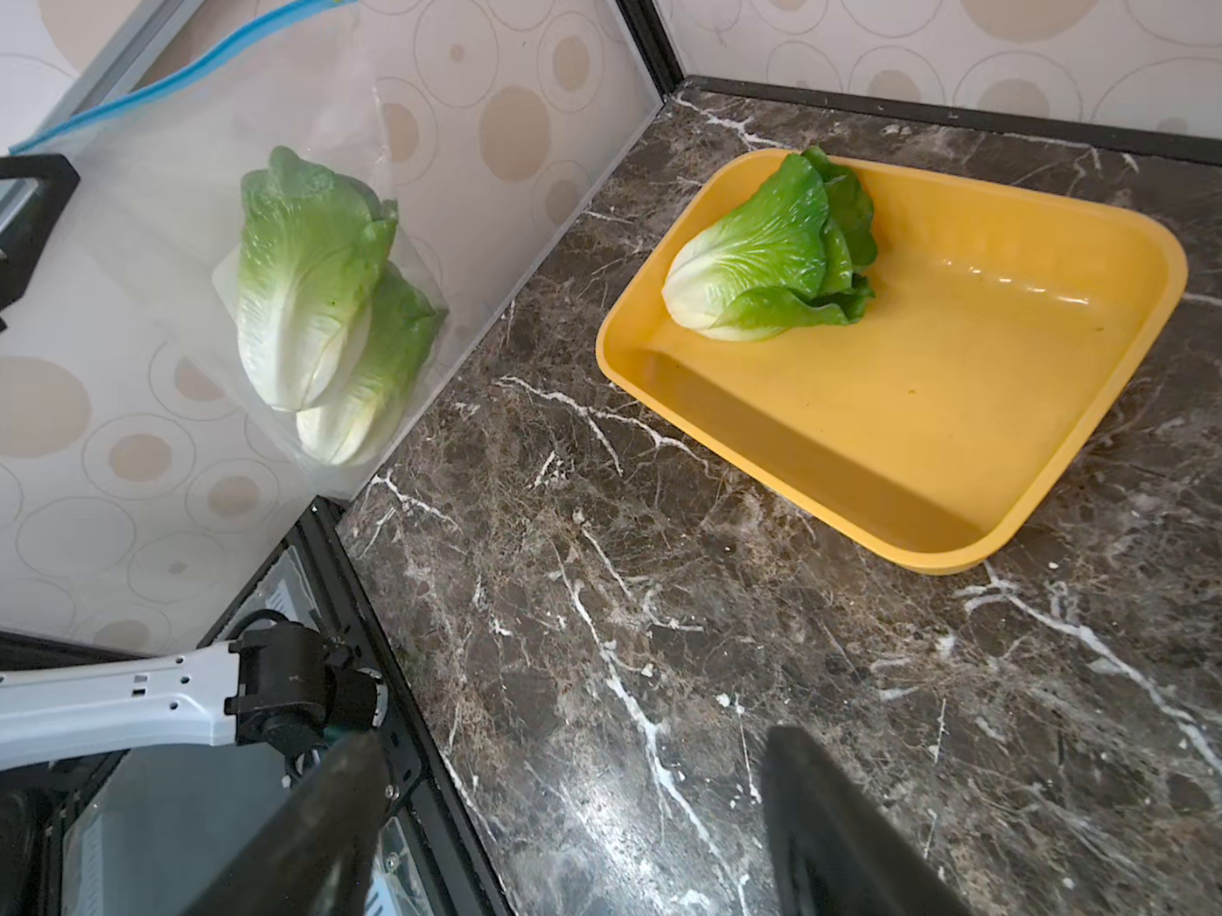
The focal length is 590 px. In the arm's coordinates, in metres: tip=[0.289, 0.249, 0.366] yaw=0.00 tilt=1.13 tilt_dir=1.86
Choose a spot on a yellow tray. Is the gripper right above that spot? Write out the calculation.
Yellow tray: at (914, 423)
Where the gripper would land: (878, 824)
Offset right in the picture ≈ 0.086 m
Offset up in the picture ≈ 0.232 m
Picture right, in the arm's axes = (cos(yaw), sin(yaw)) = (cos(0.00), sin(0.00)) = (1.000, 0.000)
Picture up, in the arm's axes = (-sin(yaw), cos(yaw)) = (0.000, 1.000)
Move = offset right × picture right + offset up × picture up = 0.086 × (1.000, 0.000) + 0.232 × (0.000, 1.000) = (0.086, 0.232) m
Target = tip + move = (0.289, 0.249) + (0.086, 0.232) = (0.375, 0.481) m
Length of the move = √(0.086² + 0.232²) = 0.247 m
Lined up (within 0.02 m)? 0.247 ≥ 0.02, so no
